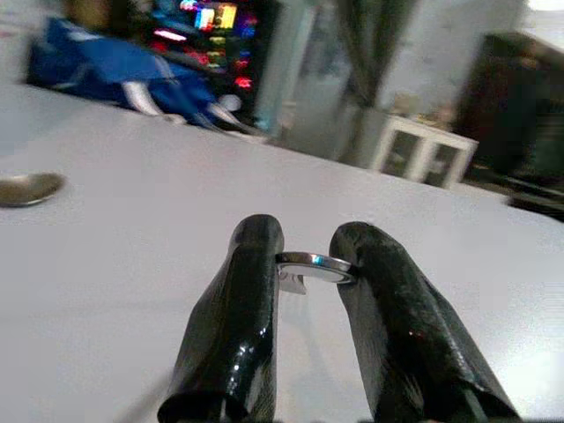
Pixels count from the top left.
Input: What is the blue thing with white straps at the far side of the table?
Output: It looks like a bag or bundle of fabric
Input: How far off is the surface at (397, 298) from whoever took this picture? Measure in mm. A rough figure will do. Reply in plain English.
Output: The distance between the lens and the surface at (397, 298) is 67 mm.
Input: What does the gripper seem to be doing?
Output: It is holding a thin, round metal object between its two fingers.
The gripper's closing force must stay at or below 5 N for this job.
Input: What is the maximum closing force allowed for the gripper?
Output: 5 N
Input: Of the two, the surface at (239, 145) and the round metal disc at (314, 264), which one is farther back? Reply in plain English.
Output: In terms of distance to the camera, between the surface at (239, 145) and the round metal disc at (314, 264) the larger belongs to the surface at (239, 145).
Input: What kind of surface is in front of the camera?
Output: It is a smooth, plain white or pale grey tabletop.
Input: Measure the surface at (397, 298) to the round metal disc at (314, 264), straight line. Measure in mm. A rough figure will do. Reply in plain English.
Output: From the surface at (397, 298) to the round metal disc at (314, 264) it is 22 mm.
